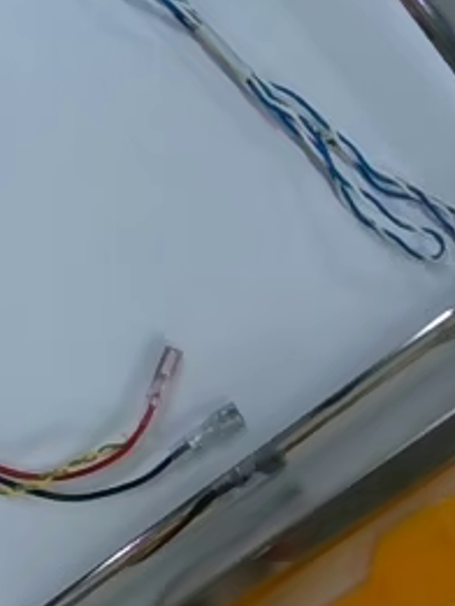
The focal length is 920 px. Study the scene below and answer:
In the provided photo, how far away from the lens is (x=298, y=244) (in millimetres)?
251

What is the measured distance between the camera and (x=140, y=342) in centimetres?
25.4

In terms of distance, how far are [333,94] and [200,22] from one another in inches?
1.54

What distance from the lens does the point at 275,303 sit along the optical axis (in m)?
0.253

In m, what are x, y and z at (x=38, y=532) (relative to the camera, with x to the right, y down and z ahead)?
(-0.055, 0.067, 0.261)

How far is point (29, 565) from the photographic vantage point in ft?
0.861

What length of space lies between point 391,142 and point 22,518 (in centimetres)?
14.6

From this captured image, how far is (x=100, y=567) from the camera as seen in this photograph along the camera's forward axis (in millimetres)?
262

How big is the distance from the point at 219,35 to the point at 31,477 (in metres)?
0.132

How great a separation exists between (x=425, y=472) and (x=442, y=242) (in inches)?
2.44

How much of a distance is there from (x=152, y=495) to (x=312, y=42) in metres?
0.130

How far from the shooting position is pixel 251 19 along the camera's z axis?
0.242 m

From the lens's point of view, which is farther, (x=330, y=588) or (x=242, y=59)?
(x=330, y=588)

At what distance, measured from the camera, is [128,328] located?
25.3 cm

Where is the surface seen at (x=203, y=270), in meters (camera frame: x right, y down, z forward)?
(-0.007, -0.009, 0.251)

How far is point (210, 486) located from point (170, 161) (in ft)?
0.298

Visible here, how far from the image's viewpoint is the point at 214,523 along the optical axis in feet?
0.822

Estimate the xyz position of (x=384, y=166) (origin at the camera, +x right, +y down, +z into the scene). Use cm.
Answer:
(4.0, -3.6, 24.9)

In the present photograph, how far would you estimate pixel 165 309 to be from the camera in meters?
0.252
